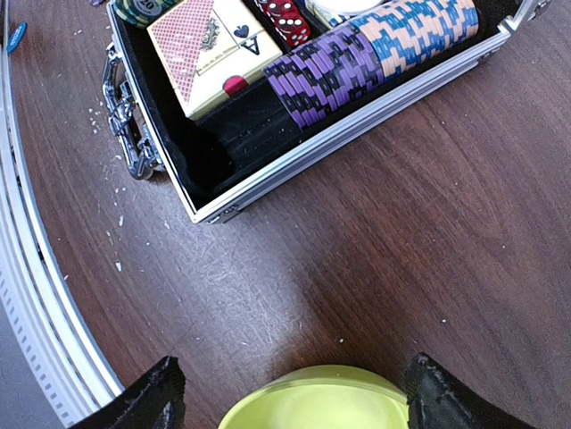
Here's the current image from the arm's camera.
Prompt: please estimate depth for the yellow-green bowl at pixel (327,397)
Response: 15.7 cm

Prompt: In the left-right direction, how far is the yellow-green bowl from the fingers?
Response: right 2.1 cm

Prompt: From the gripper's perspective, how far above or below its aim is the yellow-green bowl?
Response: down 7.6 cm

